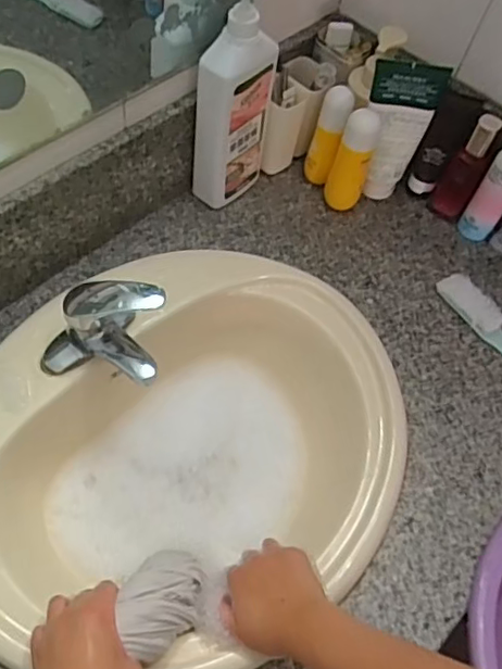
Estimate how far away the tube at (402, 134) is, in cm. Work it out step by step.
Opposite edges: (412, 61), (384, 200)
Actual size ≈ 18.9 cm
Size in pixels = √((412 - 384)² + (200 - 61)²) = 142 px
Focal length ≈ 620 px
Distance from the camera = focal length · actual size / size in pixels = 620 · 18.9 / 142 = 82.5 cm
